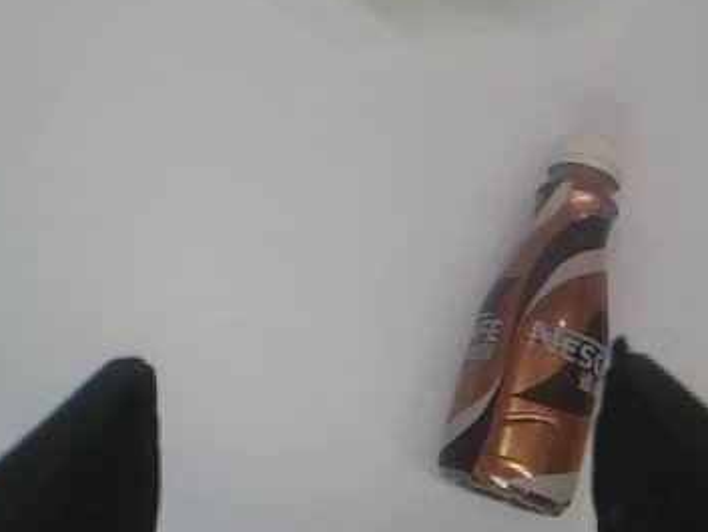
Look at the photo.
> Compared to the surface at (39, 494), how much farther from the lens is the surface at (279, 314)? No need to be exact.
38 centimetres.
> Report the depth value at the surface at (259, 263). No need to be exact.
47 centimetres.
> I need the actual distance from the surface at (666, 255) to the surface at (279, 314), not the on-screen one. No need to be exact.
19 centimetres.
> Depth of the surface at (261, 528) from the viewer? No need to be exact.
45 centimetres.
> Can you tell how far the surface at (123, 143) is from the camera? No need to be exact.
49 centimetres.
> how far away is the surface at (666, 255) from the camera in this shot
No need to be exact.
47 centimetres.
